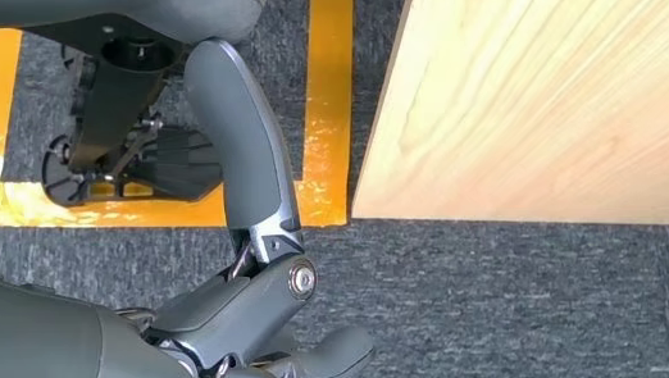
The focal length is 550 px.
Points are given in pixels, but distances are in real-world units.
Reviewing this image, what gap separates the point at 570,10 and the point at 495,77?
0.076 m

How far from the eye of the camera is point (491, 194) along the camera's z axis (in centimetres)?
63.6

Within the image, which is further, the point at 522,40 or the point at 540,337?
the point at 540,337

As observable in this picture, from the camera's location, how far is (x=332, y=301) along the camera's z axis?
0.721m

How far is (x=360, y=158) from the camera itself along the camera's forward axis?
775 mm

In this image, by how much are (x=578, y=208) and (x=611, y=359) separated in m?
0.196

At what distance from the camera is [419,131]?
0.462 m

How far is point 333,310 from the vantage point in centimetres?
71.8

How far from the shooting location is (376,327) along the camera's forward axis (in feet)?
2.341

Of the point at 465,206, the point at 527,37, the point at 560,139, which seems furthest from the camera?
the point at 465,206

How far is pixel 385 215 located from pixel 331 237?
0.077 meters

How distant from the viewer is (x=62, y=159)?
0.715 m

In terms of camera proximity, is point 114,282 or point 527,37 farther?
point 114,282

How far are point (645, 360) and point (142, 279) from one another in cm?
64.2

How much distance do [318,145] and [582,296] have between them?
0.390m

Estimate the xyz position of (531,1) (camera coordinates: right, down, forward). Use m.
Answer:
(0.099, -0.095, 0.293)

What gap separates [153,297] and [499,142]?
48.4 cm

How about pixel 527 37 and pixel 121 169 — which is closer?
pixel 527 37

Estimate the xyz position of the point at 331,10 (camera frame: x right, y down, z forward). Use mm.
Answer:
(-7, -267, 832)

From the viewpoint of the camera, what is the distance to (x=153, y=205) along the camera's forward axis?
0.748 m

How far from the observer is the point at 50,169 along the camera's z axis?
0.726 m

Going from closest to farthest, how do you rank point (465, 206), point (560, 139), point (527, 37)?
point (527, 37) < point (560, 139) < point (465, 206)

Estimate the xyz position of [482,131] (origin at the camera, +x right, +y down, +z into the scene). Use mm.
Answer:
(117, -46, 462)
